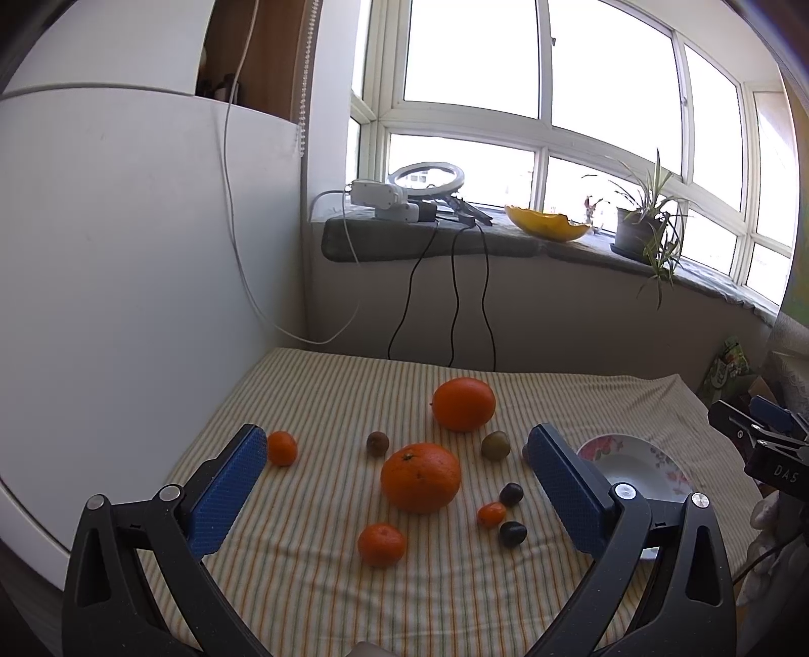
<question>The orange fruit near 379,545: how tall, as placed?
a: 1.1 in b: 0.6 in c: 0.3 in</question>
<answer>a</answer>
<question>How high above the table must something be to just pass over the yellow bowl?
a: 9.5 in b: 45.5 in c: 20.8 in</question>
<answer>a</answer>
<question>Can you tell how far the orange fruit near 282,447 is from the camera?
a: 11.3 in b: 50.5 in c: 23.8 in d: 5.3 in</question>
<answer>a</answer>
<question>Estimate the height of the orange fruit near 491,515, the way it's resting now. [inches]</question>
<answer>0.8 in.</answer>
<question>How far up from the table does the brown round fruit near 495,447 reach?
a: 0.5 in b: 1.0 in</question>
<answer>b</answer>
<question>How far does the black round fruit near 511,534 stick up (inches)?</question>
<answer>0.7 in.</answer>
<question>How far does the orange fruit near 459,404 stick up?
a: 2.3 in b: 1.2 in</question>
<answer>a</answer>
